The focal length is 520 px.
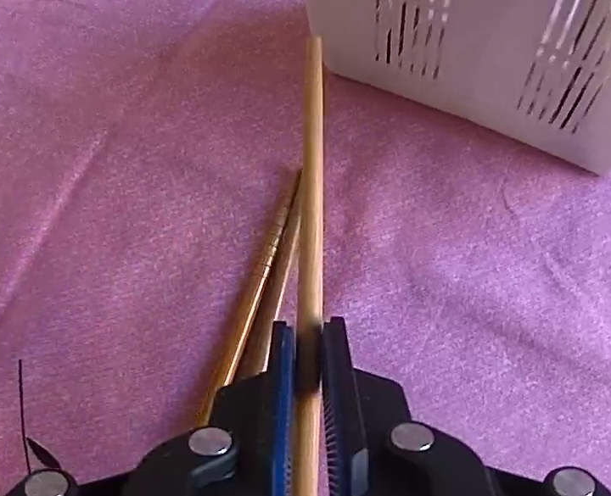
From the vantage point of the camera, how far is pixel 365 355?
6.68 inches

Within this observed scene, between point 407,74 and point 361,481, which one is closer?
point 361,481

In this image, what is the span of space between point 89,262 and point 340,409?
0.135 metres

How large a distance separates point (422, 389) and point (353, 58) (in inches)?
4.79

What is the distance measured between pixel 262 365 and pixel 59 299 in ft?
0.274

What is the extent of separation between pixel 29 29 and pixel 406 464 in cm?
27.9

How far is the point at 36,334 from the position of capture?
0.182 meters

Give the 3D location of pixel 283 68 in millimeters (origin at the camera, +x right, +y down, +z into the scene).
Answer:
(-9, -75, 210)

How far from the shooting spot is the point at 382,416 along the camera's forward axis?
0.298 feet

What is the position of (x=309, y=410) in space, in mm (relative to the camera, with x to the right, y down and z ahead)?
(1, 36, 113)

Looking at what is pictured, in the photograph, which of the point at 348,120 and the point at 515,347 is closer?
the point at 515,347

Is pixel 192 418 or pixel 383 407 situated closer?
pixel 383 407

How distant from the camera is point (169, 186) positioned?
0.647 feet

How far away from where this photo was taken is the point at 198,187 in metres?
0.196

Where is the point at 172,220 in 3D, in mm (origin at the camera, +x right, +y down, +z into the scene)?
(-50, -10, 192)

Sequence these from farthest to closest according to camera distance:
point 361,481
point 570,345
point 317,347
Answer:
point 570,345
point 317,347
point 361,481

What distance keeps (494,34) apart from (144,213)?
140 mm

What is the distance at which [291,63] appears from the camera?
21.0 centimetres

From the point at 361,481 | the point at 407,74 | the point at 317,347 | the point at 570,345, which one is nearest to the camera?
the point at 361,481

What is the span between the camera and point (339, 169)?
0.192m

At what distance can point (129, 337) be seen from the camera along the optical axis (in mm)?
180

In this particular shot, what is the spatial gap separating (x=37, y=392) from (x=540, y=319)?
0.184m

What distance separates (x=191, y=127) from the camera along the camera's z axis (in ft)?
0.671
